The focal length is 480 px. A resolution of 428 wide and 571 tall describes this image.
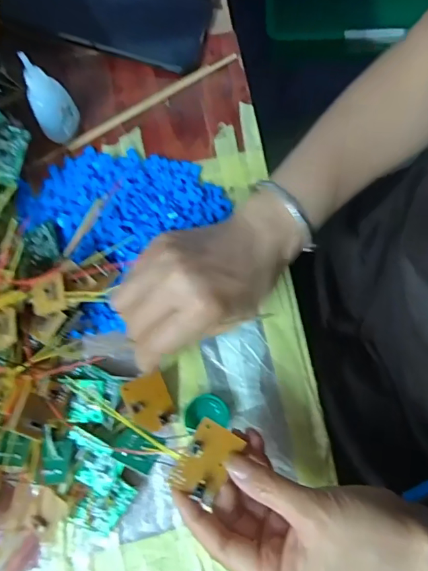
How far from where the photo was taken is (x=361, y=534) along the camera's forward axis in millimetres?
239

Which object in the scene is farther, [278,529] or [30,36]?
[30,36]

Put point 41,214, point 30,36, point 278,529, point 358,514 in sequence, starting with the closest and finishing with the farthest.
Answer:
1. point 358,514
2. point 278,529
3. point 41,214
4. point 30,36

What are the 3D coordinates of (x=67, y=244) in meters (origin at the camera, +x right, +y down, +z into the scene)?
(-0.111, -0.030, 0.371)

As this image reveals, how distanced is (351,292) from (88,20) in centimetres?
36.8

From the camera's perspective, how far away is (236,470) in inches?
10.95

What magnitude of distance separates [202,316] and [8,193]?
0.194m

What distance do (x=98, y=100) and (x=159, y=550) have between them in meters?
0.365

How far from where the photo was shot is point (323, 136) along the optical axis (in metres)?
0.342

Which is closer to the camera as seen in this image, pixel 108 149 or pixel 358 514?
pixel 358 514

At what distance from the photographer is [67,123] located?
40.3cm

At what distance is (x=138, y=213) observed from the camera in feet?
1.218

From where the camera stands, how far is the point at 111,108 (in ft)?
1.385

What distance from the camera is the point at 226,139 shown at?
1.348 ft

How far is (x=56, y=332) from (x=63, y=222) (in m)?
0.089

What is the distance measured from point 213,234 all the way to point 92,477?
0.185 meters

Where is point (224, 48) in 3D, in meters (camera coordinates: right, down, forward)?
(0.010, -0.208, 0.429)

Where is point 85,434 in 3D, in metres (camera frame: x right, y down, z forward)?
(-0.089, 0.105, 0.338)

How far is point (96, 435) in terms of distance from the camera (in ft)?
1.112

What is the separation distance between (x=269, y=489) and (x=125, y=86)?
0.347 metres

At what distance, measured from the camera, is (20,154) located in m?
0.369

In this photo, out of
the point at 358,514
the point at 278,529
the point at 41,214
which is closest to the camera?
the point at 358,514

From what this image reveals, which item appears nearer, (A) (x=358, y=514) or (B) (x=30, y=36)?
(A) (x=358, y=514)
